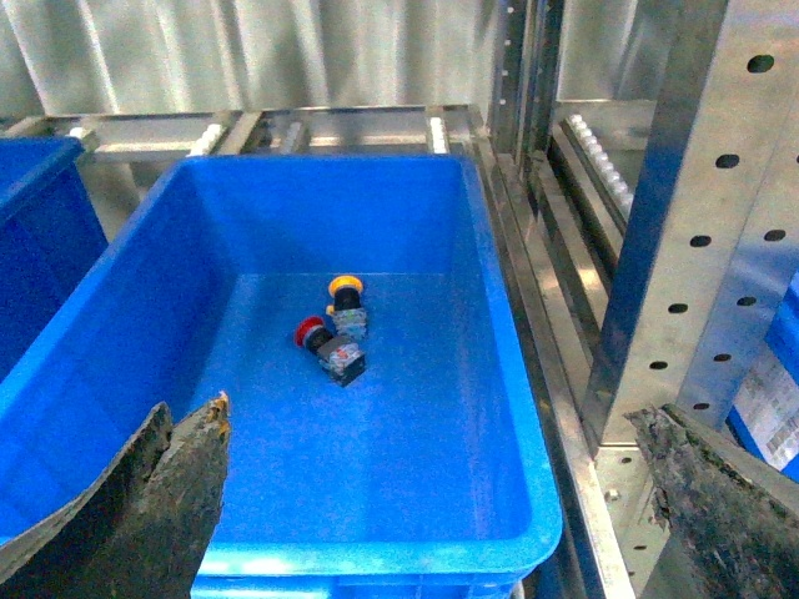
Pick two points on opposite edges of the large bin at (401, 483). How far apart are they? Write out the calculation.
True size ≈ 33.2 cm
Opposite edges: (8, 377), (526, 377)
Size in the image = 526 - 8 = 518 px
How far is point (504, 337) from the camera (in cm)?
33.8
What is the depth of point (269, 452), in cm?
46.4
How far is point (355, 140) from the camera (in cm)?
105.8
